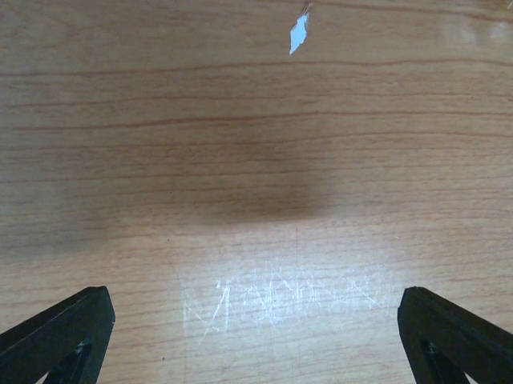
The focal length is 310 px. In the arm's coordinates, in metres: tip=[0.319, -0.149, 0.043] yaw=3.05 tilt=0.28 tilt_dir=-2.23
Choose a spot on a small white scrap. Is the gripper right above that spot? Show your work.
Small white scrap: at (300, 30)
Going straight down, the gripper lands at: (243, 264)
Offset right in the image ~ 0.020 m
Offset up in the image ~ 0.087 m
Image right, in the arm's axes = (cos(yaw), sin(yaw)) = (cos(3.05), sin(3.05)) = (-0.996, 0.091)
Image up, in the arm's axes = (-sin(yaw), cos(yaw)) = (-0.091, -0.996)
Move = offset right * image right + offset up * image up = 0.020 * (-0.996, 0.091) + 0.087 * (-0.091, -0.996) = (-0.028, -0.085) m
Goal = tip + move = (0.319, -0.149) + (-0.028, -0.085) = (0.291, -0.234) m
Distance to move = sqrt((-0.028)**2 + (-0.085)**2) = 0.089 m
Lined up (within 0.02 m)? 0.089 >= 0.02, so no
